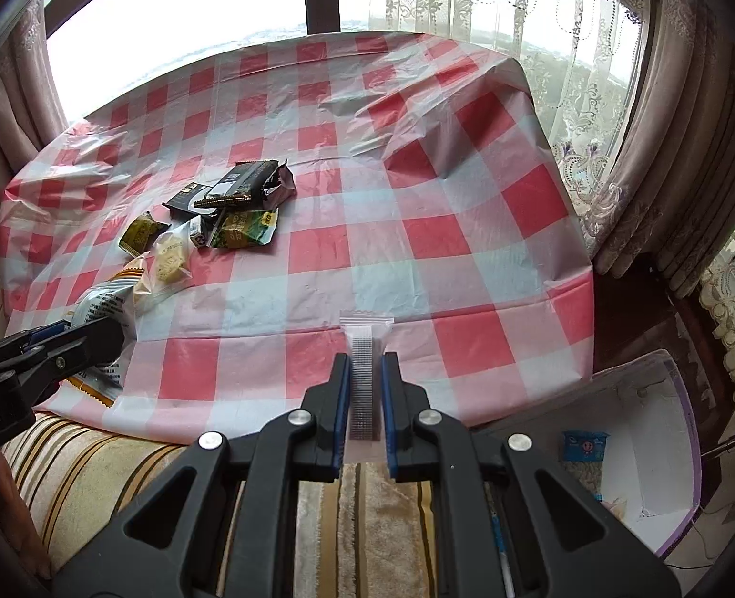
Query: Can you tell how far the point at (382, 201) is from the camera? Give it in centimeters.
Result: ~30.4 cm
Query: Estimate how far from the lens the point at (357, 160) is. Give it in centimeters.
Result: ~35.2 cm
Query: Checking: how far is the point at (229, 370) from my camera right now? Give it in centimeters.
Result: ~20.0 cm
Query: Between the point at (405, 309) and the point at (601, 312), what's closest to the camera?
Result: The point at (405, 309)
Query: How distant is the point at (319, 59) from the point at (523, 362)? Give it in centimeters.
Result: ~55.8 cm
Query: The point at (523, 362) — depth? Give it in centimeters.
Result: ~19.8 cm
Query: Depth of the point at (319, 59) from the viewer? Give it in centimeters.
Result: ~39.5 cm
